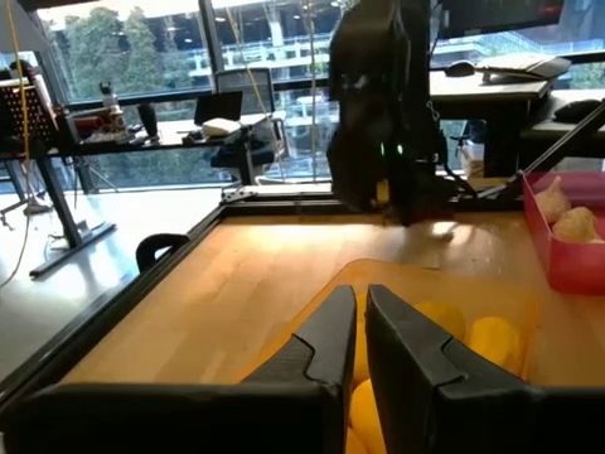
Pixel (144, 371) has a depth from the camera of 0.4 m.
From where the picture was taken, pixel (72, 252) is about 3.0 m away.
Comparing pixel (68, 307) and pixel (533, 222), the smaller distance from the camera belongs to pixel (533, 222).
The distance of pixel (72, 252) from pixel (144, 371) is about 3.0 m.
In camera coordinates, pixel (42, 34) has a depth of 3.5 m.
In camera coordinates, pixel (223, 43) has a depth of 3.4 m.
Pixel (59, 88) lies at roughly 3.7 m from the camera.
